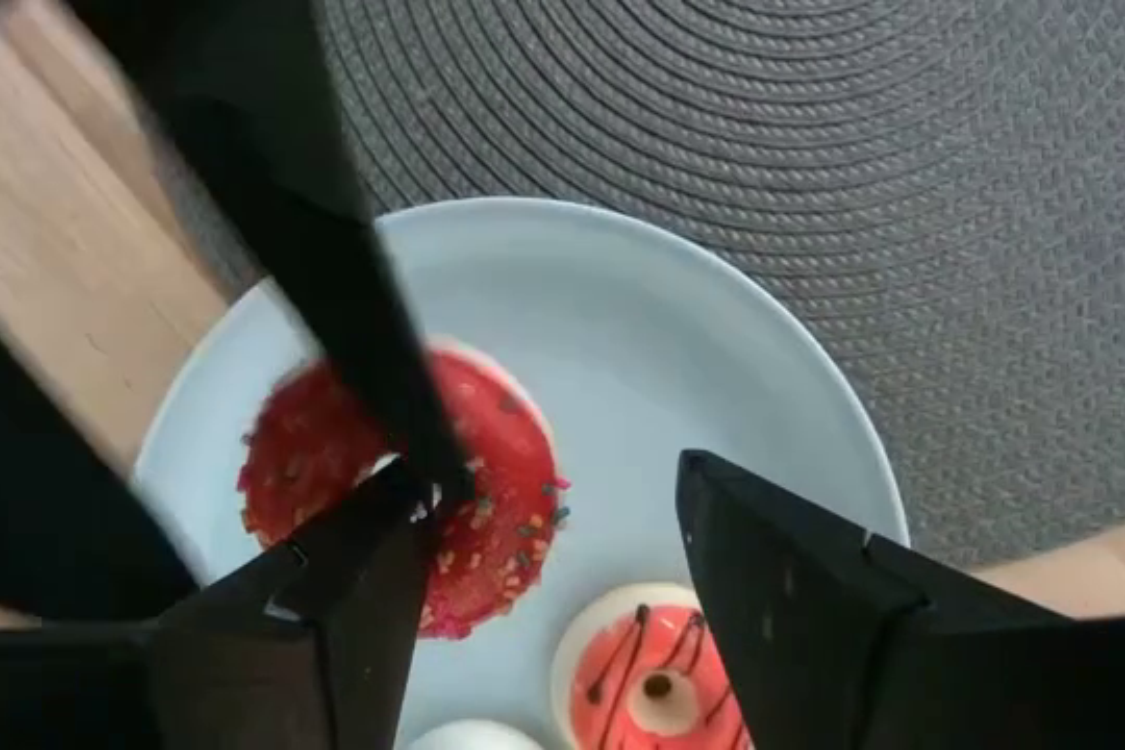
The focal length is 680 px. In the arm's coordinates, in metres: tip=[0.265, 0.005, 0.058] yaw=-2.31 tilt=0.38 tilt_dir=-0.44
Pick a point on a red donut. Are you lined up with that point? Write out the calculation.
Red donut: at (507, 469)
Going straight down, the gripper lands at: (568, 491)
Gap right in the image ≈ -0.010 m
Gap up in the image ≈ 0.005 m
Image right, in the arm's axes = (cos(yaw), sin(yaw)) = (cos(-2.31), sin(-2.31)) = (-0.674, -0.739)
Image up, in the arm's axes = (-sin(yaw), cos(yaw)) = (0.739, -0.674)
Move = gap right × image right + gap up × image up = -0.010 × (-0.674, -0.739) + 0.005 × (0.739, -0.674) = (0.010, 0.004) m
Target = tip + move = (0.265, 0.005) + (0.010, 0.004) = (0.275, 0.009) m
Length of the move = √(0.010² + 0.004²) = 0.011 m
Lined up (within 0.02 m)? 0.011 < 0.02, so yes
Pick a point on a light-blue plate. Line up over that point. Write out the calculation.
Light-blue plate: at (678, 332)
Going straight down, the gripper lands at: (568, 491)
Gap right in the image ≈ 0.025 m
Gap up in the image ≈ 0.030 m
Image right, in the arm's axes = (cos(yaw), sin(yaw)) = (cos(-2.31), sin(-2.31)) = (-0.674, -0.739)
Image up, in the arm's axes = (-sin(yaw), cos(yaw)) = (0.739, -0.674)
Move = gap right × image right + gap up × image up = 0.025 × (-0.674, -0.739) + 0.030 × (0.739, -0.674) = (0.005, -0.039) m
Target = tip + move = (0.265, 0.005) + (0.005, -0.039) = (0.270, -0.034) m
Length of the move = √(0.005² + (-0.039)²) = 0.039 m
Lined up already (within 0.02 m)? 0.039 ≥ 0.02, so no
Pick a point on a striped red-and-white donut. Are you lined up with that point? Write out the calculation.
Striped red-and-white donut: at (653, 667)
Going straight down, the gripper lands at: (568, 491)
Gap right in the image ≈ 0.018 m
Gap up in the image ≈ -0.048 m
Image right, in the arm's axes = (cos(yaw), sin(yaw)) = (cos(-2.31), sin(-2.31)) = (-0.674, -0.739)
Image up, in the arm's axes = (-sin(yaw), cos(yaw)) = (0.739, -0.674)
Move = gap right × image right + gap up × image up = 0.018 × (-0.674, -0.739) + (-0.048) × (0.739, -0.674) = (-0.048, 0.019) m
Target = tip + move = (0.265, 0.005) + (-0.048, 0.019) = (0.217, 0.024) m
Length of the move = √((-0.048)² + 0.019²) = 0.052 m
Lined up (within 0.02 m)? 0.052 ≥ 0.02, so no
